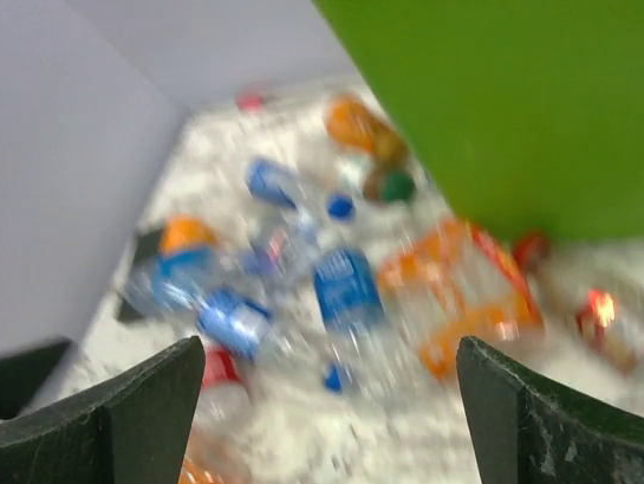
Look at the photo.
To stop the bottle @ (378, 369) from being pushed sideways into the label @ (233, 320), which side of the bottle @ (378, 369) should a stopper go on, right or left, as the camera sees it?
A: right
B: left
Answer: B
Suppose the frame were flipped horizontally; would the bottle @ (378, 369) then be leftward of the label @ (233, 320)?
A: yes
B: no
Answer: A
